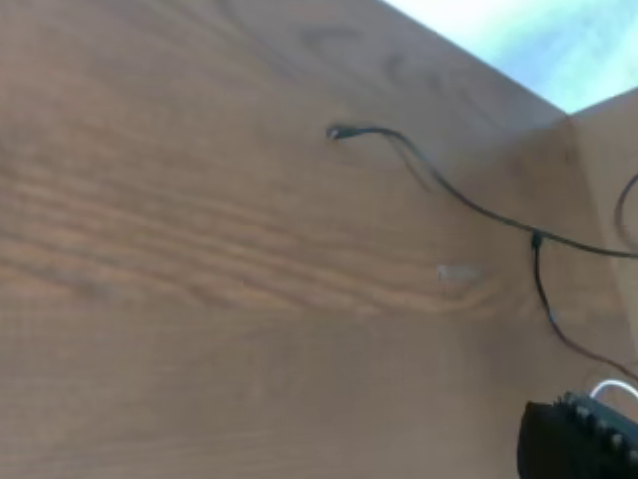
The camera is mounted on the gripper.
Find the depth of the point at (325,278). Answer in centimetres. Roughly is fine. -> 51 centimetres.
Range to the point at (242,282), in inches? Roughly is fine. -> 17 inches.
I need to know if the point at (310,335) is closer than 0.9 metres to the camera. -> Yes.
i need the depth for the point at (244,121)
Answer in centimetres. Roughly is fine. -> 49 centimetres.
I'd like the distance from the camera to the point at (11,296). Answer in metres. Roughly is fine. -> 0.31 metres.
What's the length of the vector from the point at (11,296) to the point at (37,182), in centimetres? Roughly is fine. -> 7 centimetres.
